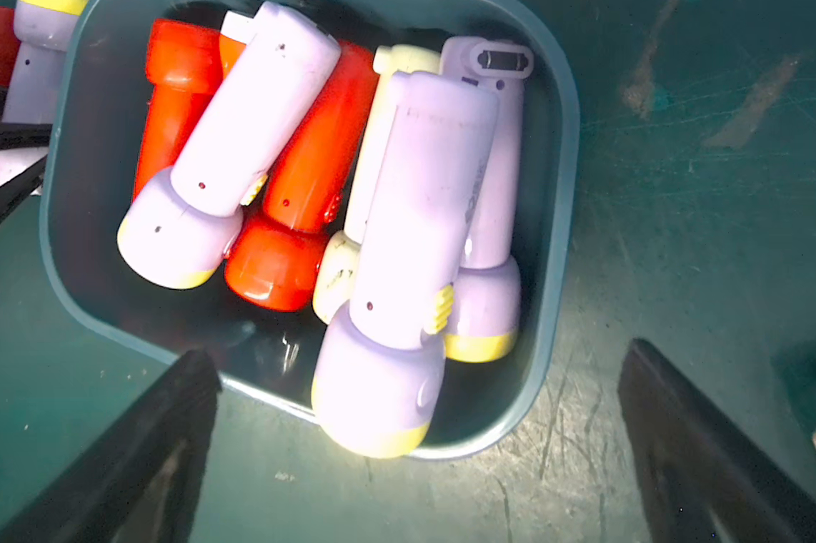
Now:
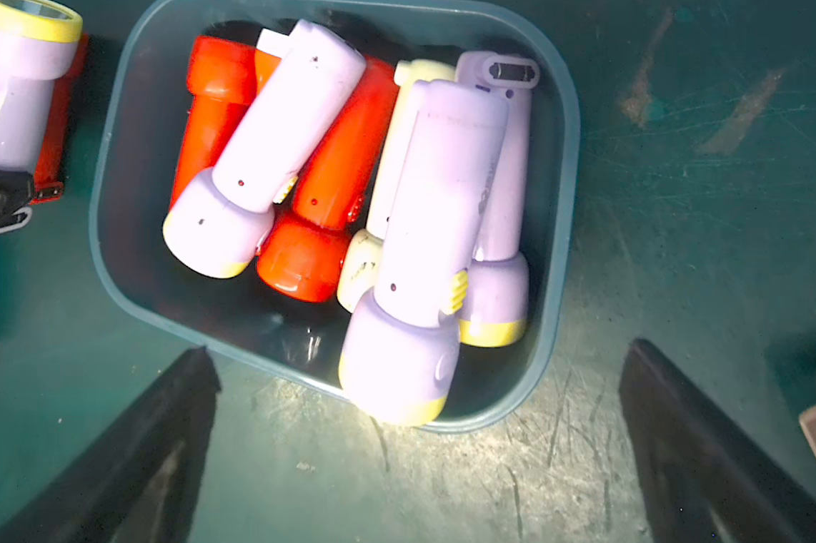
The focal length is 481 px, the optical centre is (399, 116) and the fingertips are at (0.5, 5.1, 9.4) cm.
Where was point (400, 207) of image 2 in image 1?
[377, 213]
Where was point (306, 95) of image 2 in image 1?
[272, 88]
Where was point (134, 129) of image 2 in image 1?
[88, 122]
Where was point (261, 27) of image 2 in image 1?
[227, 9]
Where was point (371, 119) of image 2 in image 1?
[349, 110]
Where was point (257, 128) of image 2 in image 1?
[218, 125]
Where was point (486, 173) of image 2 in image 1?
[473, 178]
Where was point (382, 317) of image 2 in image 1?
[357, 339]
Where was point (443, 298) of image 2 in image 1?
[425, 317]
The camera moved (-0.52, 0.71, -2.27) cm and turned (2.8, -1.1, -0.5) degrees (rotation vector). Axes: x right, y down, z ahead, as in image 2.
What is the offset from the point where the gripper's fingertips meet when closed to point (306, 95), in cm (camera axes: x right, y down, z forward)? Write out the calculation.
Same point in image 1: (272, 88)
Lens distortion: small
Corrected for the turn = (272, 88) rotated by (-2.8, 1.1, 0.5) degrees = (282, 111)
Parallax in x = 282 − 306 = -24 px
Pixels from centre = 282 − 399 = -117 px
Depth = (focal length × move right − pixels from centre × move ahead) / parallax = (481 × (-0.52) − (-117) × (-2.27)) / (-24) = (-250.12 − 265.59) / (-24) = -515.71 / (-24) = 21.5 cm
Right of the camera = (x − centre x) × depth / focal length = (306 − 399) × 21.5 / 481 = -4.2 cm
Down from the camera = (y − centre y) × depth / focal length = (95 − 116) × 21.5 / 481 = -0.9 cm
From the fingertips = (right, down, depth) − fingertips = (-4.2, -0.9, 21.5) − (0.5, 5.1, 9.4) = (-4.7, -6.0, 12.1) cm
Between the fingers? no
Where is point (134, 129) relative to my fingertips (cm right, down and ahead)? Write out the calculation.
Same point in image 1: (88, 122)
Lens distortion: small
Corrected for the turn = (88, 122) rotated by (-2.8, 1.1, 0.5) degrees = (100, 143)
Parallax in x = 100 − 134 = -34 px
Pixels from centre = 100 − 399 = -299 px
Depth = (focal length × move right − pixels from centre × move ahead) / parallax = (481 × (-0.52) − (-299) × (-2.27)) / (-34) = (-250.12 − 678.73) / (-34) = -928.85 / (-34) = 27.3 cm
Right of the camera = (x − centre x) × depth / focal length = (134 − 399) × 27.3 / 481 = -15.0 cm
Down from the camera = (y − centre y) × depth / focal length = (129 − 116) × 27.3 / 481 = 0.7 cm
From the fingertips = (right, down, depth) − fingertips = (-15.0, 0.7, 27.3) − (0.5, 5.1, 9.4) = (-15.5, -4.4, 17.9) cm
Between the fingers? no
